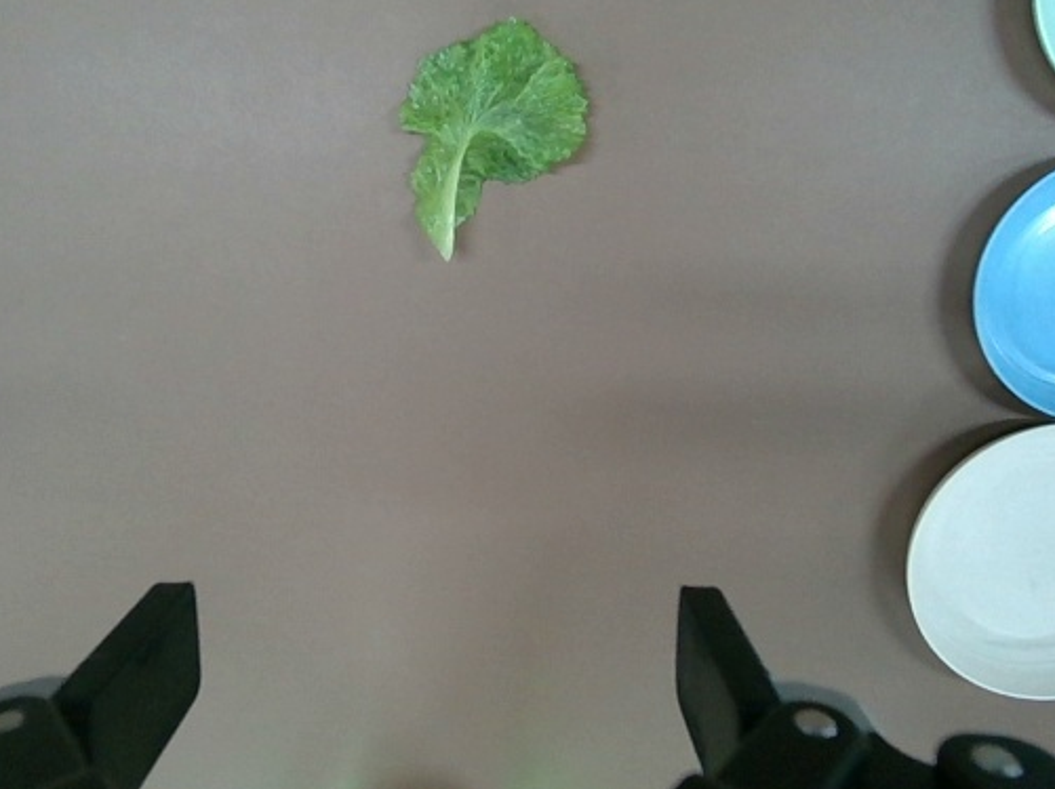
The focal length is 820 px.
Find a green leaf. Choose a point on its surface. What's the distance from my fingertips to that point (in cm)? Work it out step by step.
Where the fingertips would meet: at (437, 633), depth ≈ 16.4 cm
Green leaf: at (498, 104), depth ≈ 57.7 cm
Forward = object depth - fingertip depth = 57.7 - 16.4 = 41.3 cm
Right of the fingertips ≈ 1.7 cm
Down from the fingertips ≈ -21.8 cm
Distance = √(forward² + right² + down²) = √(41.3² + 1.7² + (-21.8)²) = 46.7 cm
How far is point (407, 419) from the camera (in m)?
0.637
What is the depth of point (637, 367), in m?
0.624
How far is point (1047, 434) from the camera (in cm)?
60.3
